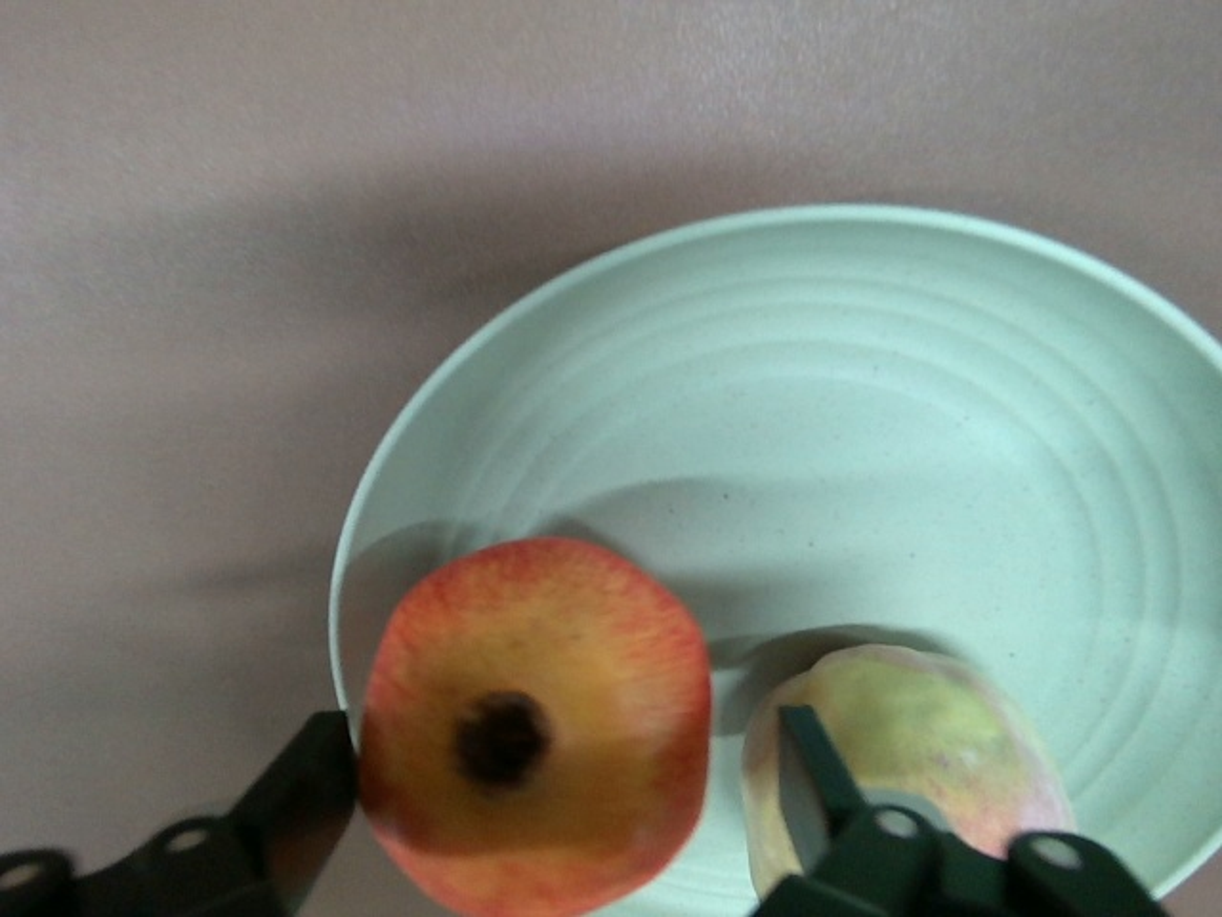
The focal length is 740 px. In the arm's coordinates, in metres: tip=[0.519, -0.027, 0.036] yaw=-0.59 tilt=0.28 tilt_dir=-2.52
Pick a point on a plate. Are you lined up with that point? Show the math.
Plate: pixel (919, 428)
Going straight down, the gripper lands at: (566, 730)
Gap right in the image ≈ 0.078 m
Gap up in the image ≈ 0.060 m
Image right, in the arm's axes = (cos(yaw), sin(yaw)) = (cos(-0.59), sin(-0.59)) = (0.831, -0.556)
Image up, in the arm's axes = (-sin(yaw), cos(yaw)) = (0.556, 0.831)
Move = gap right × image right + gap up × image up = 0.078 × (0.831, -0.556) + 0.060 × (0.556, 0.831) = (0.098, 0.006) m
New position = tip + move = (0.519, -0.027) + (0.098, 0.006) = (0.617, -0.021) m
Distance to move = √(0.098² + 0.006²) = 0.098 m
Lined up (within 0.02 m)? 0.098 ≥ 0.02, so no
